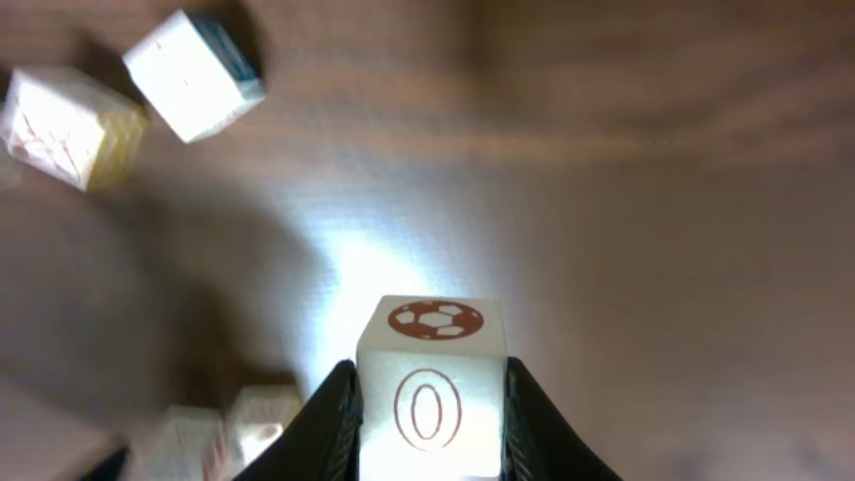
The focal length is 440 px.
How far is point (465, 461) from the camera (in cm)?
8.9
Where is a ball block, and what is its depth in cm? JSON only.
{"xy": [432, 352], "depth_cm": 8.7}
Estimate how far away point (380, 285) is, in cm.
22.1
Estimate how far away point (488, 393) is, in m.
0.086
